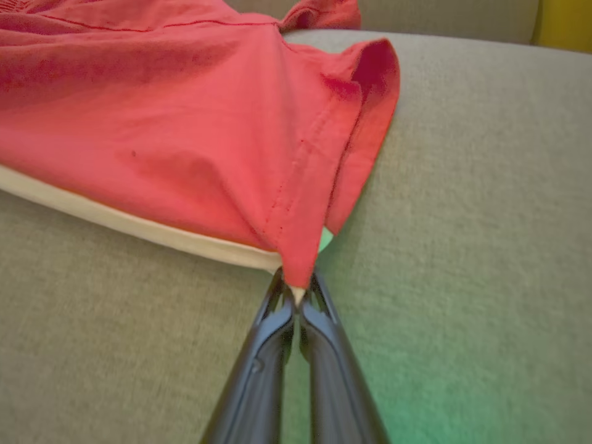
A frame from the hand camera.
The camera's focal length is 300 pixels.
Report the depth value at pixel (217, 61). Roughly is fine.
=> I'd estimate 25 centimetres.
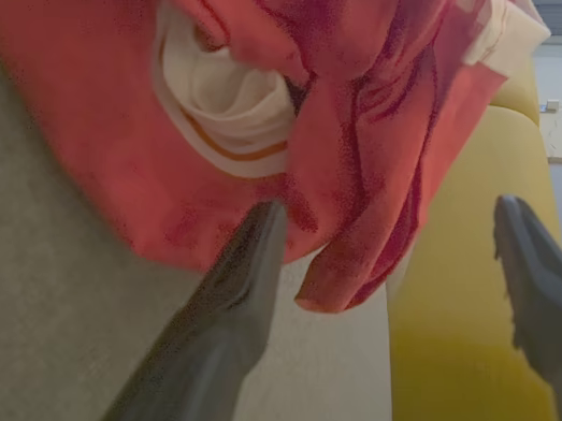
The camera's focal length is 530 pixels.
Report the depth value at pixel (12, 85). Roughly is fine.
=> I'd estimate 14 centimetres.
